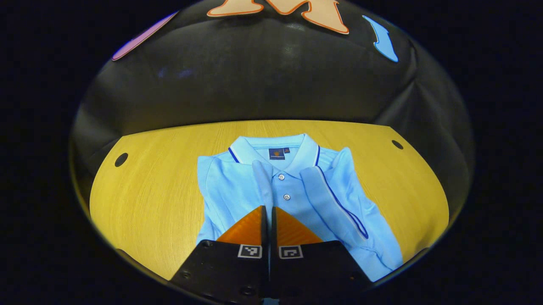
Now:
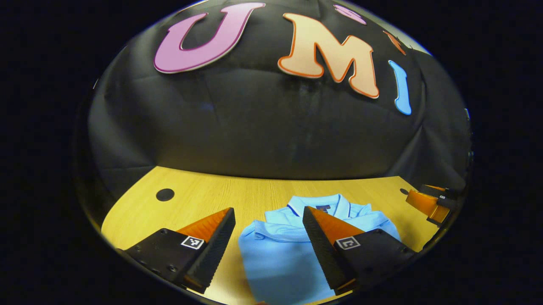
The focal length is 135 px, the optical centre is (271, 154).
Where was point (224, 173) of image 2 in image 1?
[173, 125]
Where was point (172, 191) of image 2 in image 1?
[126, 154]
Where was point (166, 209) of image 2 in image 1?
[119, 173]
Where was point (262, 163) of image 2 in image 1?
[206, 105]
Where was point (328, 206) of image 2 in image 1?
[287, 150]
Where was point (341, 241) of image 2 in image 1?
on the gripper
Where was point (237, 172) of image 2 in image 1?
[184, 120]
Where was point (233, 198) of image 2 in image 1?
[175, 147]
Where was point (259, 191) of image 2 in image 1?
[204, 136]
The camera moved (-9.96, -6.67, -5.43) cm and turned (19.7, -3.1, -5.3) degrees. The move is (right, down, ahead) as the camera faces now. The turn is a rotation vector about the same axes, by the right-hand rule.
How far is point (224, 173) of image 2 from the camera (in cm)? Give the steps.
In image 1: (173, 125)
Lens distortion: too large to triangulate
Depth ≈ 35.7 cm
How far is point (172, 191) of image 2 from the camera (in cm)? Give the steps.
In image 1: (126, 154)
Lens distortion: too large to triangulate
Depth ≈ 26.2 cm
